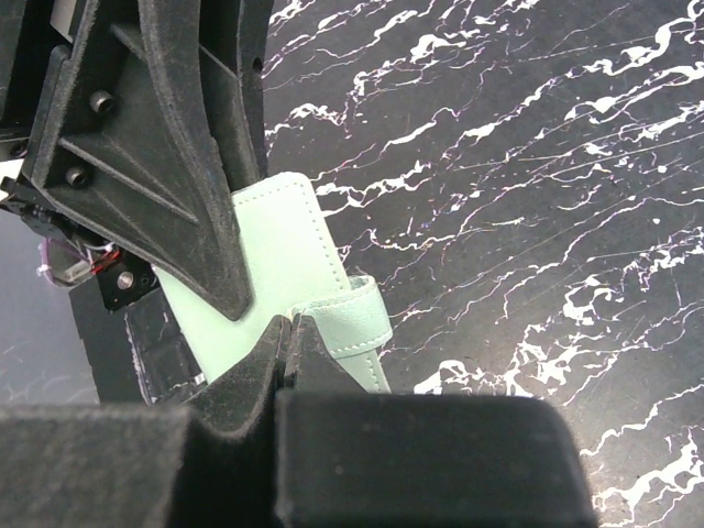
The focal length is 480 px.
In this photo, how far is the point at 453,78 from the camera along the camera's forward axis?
0.504 metres

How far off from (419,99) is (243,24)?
15.03 inches

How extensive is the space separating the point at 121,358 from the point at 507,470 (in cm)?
52.5

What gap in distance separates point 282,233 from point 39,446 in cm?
12.3

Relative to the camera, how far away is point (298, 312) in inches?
6.08

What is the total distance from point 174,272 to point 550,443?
0.488 ft

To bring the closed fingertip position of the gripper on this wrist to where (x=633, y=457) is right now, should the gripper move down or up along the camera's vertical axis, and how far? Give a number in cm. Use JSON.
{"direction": "down", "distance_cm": 12.3}

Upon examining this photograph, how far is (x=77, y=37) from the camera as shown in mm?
124

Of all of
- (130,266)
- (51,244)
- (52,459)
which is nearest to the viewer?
(52,459)

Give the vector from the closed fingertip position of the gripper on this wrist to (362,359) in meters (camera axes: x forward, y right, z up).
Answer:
(0.014, 0.022, -0.013)

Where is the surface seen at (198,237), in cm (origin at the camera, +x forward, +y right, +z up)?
(15.5, -5.1, 0.9)

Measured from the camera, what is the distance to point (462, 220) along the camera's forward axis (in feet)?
1.478

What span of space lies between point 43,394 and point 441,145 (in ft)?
1.636

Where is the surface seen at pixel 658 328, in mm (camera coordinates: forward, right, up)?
(387, 238, -50)

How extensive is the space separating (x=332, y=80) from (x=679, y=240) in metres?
0.368

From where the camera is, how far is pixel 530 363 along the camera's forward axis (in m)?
0.397

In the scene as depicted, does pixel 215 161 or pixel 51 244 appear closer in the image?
pixel 215 161

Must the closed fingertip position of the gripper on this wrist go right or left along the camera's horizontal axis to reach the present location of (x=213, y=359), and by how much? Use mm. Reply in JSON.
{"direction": "left", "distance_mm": 34}

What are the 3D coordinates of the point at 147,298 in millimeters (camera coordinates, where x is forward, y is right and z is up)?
(501, -221, -38)

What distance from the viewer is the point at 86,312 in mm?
512

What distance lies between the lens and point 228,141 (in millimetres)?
158

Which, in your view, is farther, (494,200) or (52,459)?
(494,200)

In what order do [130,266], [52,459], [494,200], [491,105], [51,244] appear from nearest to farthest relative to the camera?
[52,459] → [494,200] → [491,105] → [130,266] → [51,244]

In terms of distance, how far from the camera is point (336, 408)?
1.31 inches

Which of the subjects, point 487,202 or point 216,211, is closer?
point 216,211

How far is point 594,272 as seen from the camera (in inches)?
16.16

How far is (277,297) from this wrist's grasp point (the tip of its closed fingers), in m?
0.015
